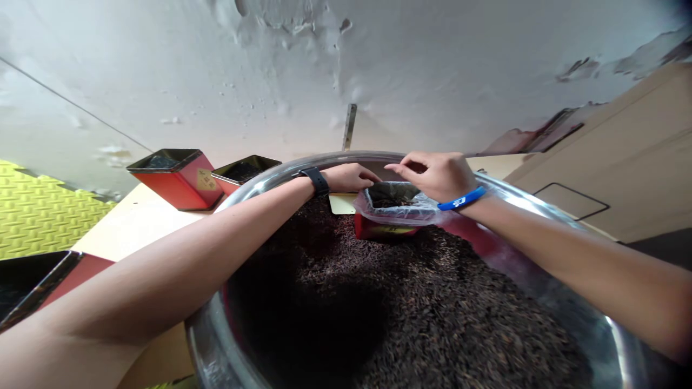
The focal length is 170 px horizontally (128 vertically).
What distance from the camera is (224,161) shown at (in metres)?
0.62

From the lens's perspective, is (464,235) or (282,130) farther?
(282,130)

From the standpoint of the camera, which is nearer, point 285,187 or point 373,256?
point 285,187

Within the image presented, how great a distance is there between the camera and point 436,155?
212 millimetres

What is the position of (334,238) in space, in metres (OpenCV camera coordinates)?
(-0.009, 0.143, 0.414)

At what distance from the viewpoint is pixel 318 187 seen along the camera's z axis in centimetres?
23.3

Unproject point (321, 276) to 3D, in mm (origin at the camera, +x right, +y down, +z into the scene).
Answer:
(-28, 186, 287)

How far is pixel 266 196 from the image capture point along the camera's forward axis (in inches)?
8.06

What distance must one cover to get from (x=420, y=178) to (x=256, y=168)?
1.234 ft

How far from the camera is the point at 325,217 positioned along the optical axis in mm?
432

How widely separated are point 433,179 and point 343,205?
0.28m

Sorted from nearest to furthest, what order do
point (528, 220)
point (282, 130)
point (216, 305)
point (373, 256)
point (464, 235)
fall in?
point (216, 305) < point (528, 220) < point (373, 256) < point (464, 235) < point (282, 130)

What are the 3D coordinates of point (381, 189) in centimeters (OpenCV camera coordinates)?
(9.3, -1.4, 36.3)

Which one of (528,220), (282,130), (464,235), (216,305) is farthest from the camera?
(282,130)

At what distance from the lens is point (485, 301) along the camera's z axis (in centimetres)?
25.4

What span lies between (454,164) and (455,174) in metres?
0.02

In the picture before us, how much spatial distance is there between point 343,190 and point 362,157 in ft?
0.83

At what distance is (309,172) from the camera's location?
0.771 feet

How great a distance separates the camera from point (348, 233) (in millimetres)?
418

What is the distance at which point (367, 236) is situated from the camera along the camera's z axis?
1.248 feet

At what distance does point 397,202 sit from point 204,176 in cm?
49.7

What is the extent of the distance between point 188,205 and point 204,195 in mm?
54
